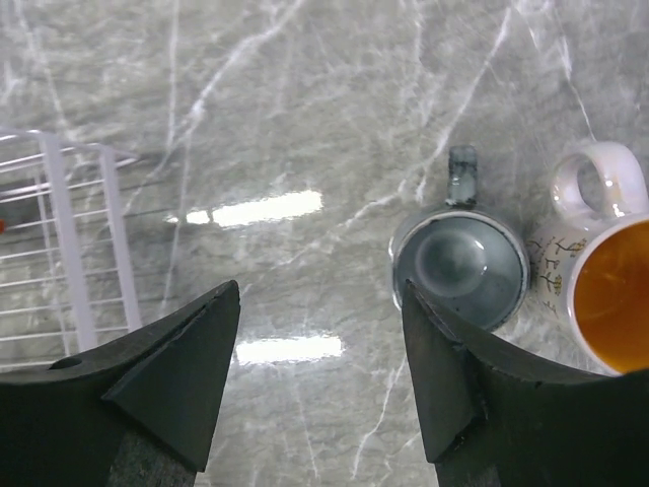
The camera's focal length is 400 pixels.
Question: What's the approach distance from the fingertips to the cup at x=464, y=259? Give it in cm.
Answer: 11.5

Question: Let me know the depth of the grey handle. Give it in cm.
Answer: 24.8

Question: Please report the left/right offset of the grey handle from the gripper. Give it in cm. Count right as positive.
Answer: +8.6

